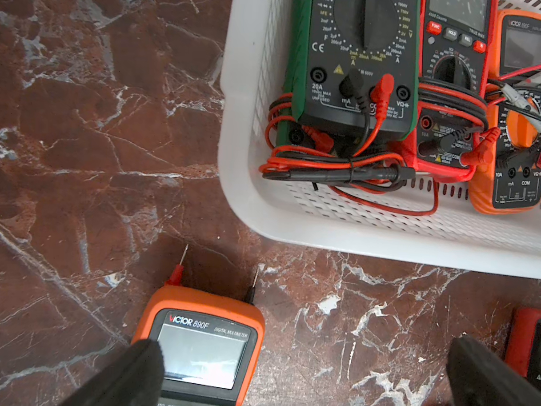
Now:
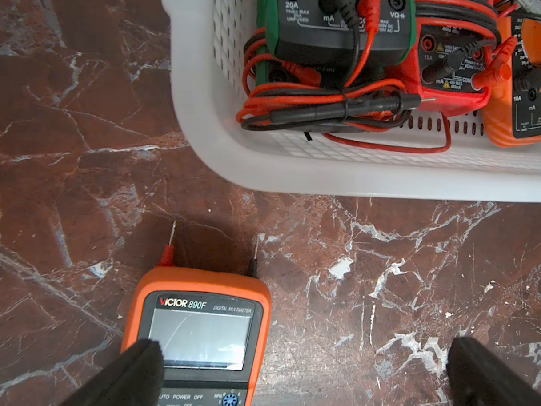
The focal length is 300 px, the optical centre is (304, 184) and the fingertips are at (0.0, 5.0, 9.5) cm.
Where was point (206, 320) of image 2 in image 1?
[206, 339]
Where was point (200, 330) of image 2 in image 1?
[199, 347]
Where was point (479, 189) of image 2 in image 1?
[456, 257]
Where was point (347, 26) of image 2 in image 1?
[360, 109]
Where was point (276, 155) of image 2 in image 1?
[289, 211]
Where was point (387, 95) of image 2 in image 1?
[388, 166]
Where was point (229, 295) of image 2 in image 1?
[229, 320]
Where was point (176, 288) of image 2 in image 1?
[184, 308]
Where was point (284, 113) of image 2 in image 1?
[300, 172]
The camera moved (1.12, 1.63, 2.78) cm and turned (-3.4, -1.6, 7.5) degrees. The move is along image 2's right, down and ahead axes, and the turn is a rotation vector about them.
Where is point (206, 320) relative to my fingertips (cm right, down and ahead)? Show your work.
Same point in image 1: (206, 339)
Lens distortion: small
Without the rotation = (206, 339) rotated by (3.4, 1.6, -7.5) degrees = (237, 326)
Shift in x = 237 - 206 = 31 px
Pixels from centre = 237 - 304 = -67 px
Depth = (focal length * move right - pixels from centre * move ahead) / shift = (300 * 1.12 - (-67) * 2.78) / 31 = (336 - (-186.26)) / 31 = 522.26 / 31 = 16.8 cm
Right of the camera ≈ -5.5 cm
Down from the camera ≈ 7.2 cm
Offset = (right, down, depth) - fingertips = (-5.5, 7.2, 16.8) - (0.0, 5.0, 9.5) = (-5.5, 2.2, 7.3) cm
Between the fingers? no
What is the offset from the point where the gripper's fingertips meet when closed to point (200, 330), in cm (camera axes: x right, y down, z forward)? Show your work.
Same point in image 1: (199, 347)
Lens distortion: small
Without the rotation = (199, 347) rotated by (3.4, 1.6, -7.5) degrees = (231, 335)
Shift in x = 231 - 200 = 31 px
Pixels from centre = 231 - 304 = -73 px
Depth = (focal length * move right - pixels from centre * move ahead) / shift = (300 * 1.12 - (-73) * 2.78) / 31 = (336 - (-202.94)) / 31 = 538.94 / 31 = 17.4 cm
Right of the camera ≈ -6.1 cm
Down from the camera ≈ 7.9 cm
Offset = (right, down, depth) - fingertips = (-6.1, 7.9, 17.4) - (0.0, 5.0, 9.5) = (-6.1, 2.9, 7.9) cm
Between the fingers? no
